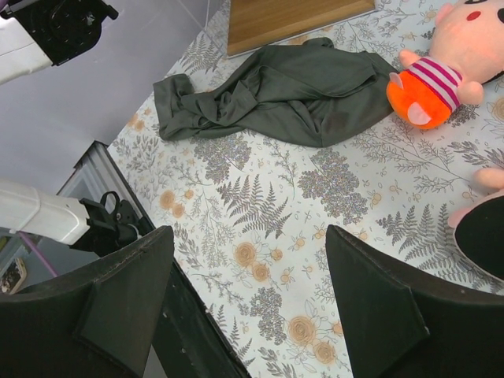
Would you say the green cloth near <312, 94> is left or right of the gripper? Right.
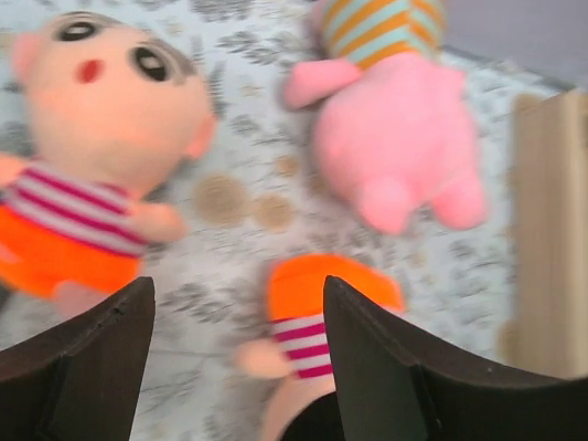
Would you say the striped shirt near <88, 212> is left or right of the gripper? Left.
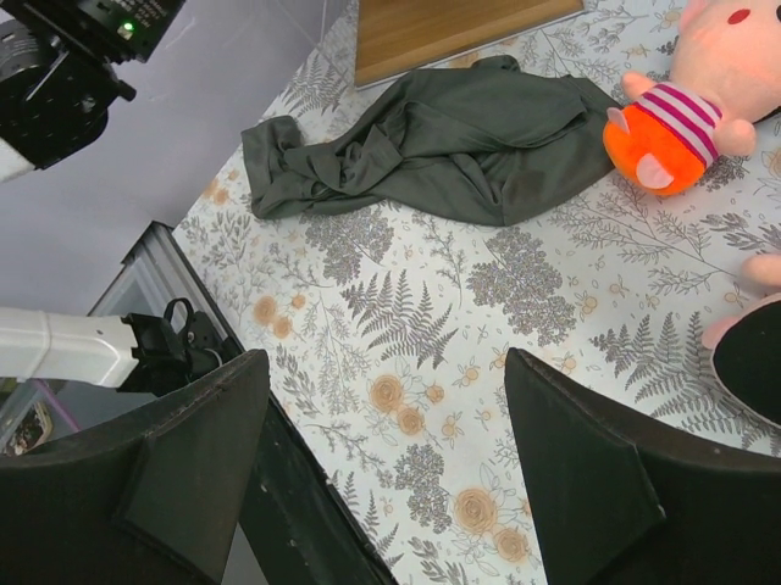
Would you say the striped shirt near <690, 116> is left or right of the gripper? Right.
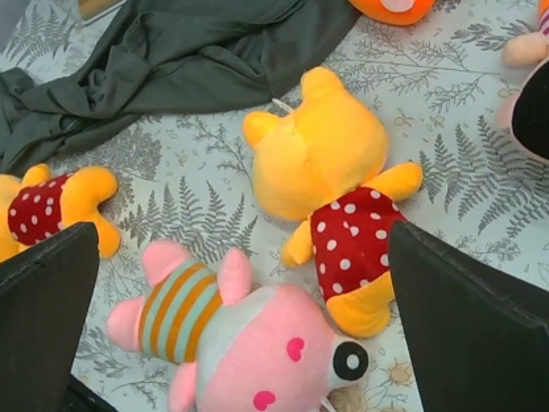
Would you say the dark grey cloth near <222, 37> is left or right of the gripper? Left.
